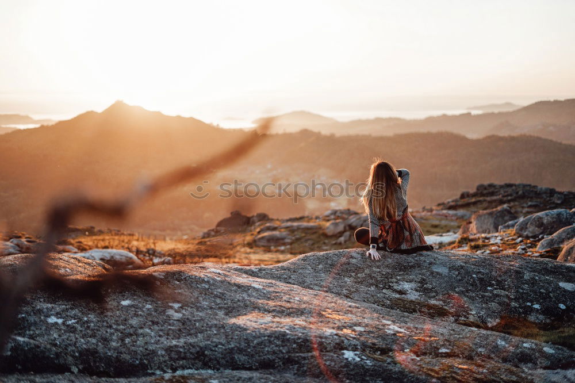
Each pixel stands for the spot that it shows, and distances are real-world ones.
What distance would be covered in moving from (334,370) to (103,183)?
65.9 meters

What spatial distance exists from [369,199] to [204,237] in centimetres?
2832

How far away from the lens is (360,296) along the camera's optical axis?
17.8 ft

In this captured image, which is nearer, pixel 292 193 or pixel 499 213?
pixel 499 213

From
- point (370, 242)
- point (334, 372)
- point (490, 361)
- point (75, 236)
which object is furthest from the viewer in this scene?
point (75, 236)

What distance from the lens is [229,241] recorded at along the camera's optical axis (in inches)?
1141

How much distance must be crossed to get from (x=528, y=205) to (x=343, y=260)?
83.3ft

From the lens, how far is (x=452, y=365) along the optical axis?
346 cm

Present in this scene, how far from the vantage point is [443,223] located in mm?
25547

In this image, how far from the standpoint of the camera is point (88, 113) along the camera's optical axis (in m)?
76.3

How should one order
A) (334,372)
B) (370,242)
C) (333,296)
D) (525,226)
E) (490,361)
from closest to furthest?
(334,372) → (490,361) → (333,296) → (370,242) → (525,226)

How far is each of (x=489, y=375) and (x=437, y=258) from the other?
3.28 meters

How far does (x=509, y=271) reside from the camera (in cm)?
617

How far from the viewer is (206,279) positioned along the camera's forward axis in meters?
4.66

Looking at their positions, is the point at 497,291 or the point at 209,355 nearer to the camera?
the point at 209,355

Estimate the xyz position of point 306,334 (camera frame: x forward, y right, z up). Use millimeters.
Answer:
(3619, 194, -1481)

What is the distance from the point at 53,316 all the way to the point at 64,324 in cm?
17

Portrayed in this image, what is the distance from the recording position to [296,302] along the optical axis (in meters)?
4.59

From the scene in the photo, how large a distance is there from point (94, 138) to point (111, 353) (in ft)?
267

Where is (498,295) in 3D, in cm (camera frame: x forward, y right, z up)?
(565, 341, -169)

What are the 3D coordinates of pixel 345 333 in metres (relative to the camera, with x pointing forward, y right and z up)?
(3.79, 0.63, -1.54)

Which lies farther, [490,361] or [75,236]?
[75,236]

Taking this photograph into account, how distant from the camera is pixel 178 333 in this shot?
11.2ft
